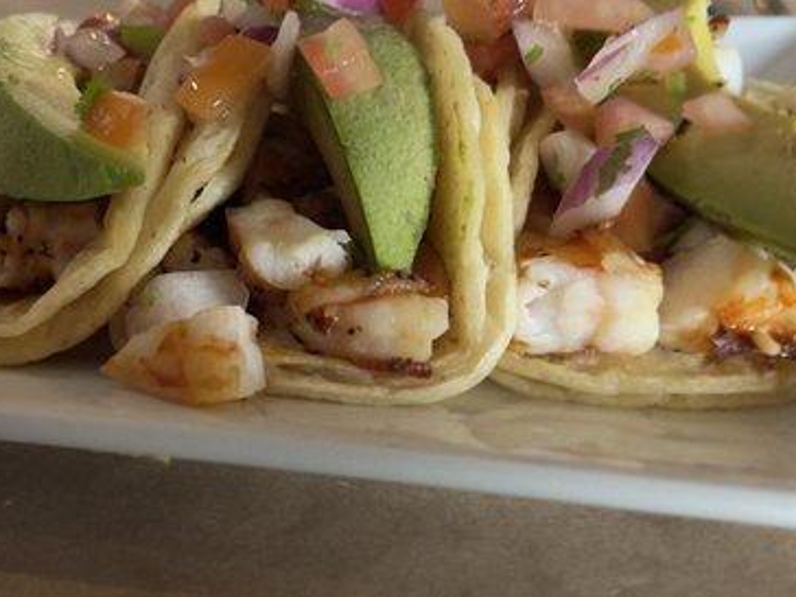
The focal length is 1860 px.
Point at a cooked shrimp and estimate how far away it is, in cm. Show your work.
Location: (195, 359)
Opposite edges: (101, 368), (259, 353)
Apparent size = √((259 − 101)² + (368 − 353)²) = 159 px
Actual size ≈ 3.2 cm
Distance = focal length × actual size ÷ apparent size = 1860 × 3.2 ÷ 159 = 37.4 cm
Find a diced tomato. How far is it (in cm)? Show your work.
Location: (589, 9)
Opposite edges: (534, 5), (650, 14)
Apparent size = √((650 − 534)² + (14 − 5)²) = 116 px
Actual size ≈ 2.5 cm
Distance = focal length × actual size ÷ apparent size = 1860 × 2.5 ÷ 116 = 40.1 cm
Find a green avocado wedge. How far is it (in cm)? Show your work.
Location: (379, 149)
Opposite edges: (364, 29), (394, 270)
Apparent size = √((394 − 364)² + (270 − 29)²) = 243 px
Actual size ≈ 4.9 cm
Distance = focal length × actual size ÷ apparent size = 1860 × 4.9 ÷ 243 = 37.5 cm
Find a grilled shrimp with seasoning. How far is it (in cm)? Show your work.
Location: (587, 296)
Opposite edges: (519, 283), (657, 309)
Apparent size = √((657 − 519)² + (309 − 283)²) = 140 px
Actual size ≈ 2.9 cm
Distance = focal length × actual size ÷ apparent size = 1860 × 2.9 ÷ 140 = 38.5 cm
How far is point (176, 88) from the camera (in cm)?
40.6
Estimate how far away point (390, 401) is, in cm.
36.9
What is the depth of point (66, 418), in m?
0.355
